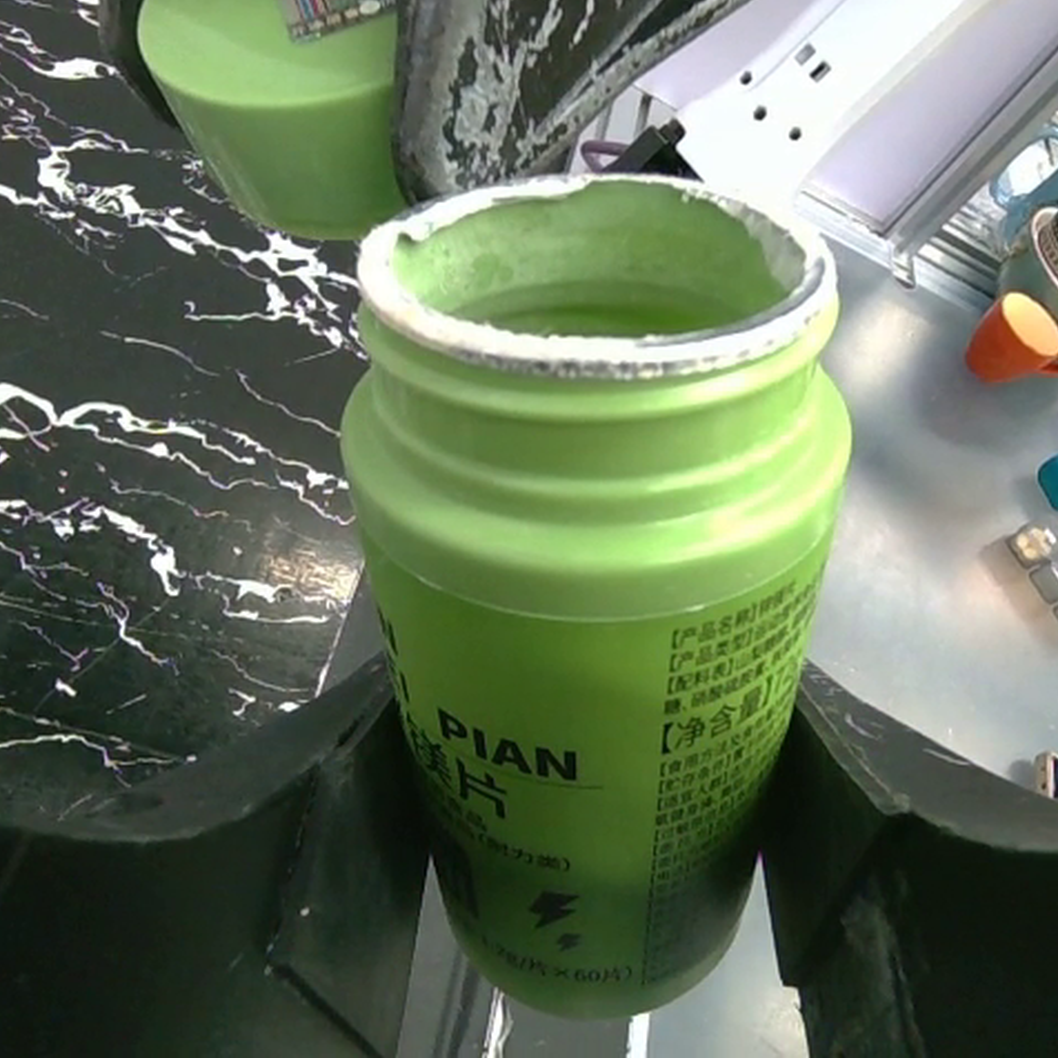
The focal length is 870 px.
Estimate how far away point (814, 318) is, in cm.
7.3
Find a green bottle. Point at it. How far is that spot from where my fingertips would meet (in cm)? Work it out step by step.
Where the fingertips would meet: pixel (594, 645), depth ~ 14.9 cm
Green bottle: pixel (594, 434), depth ~ 6.8 cm
Forward = object depth - fingertip depth = 6.8 - 14.9 = -8.1 cm
Right of the fingertips ~ 0.1 cm
Down from the fingertips ~ -2.7 cm
Straight-line distance = sqrt(forward**2 + right**2 + down**2) = sqrt((-8.1)**2 + 0.1**2 + (-2.7)**2) = 8.5 cm
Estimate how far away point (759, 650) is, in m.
0.085
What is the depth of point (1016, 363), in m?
0.679
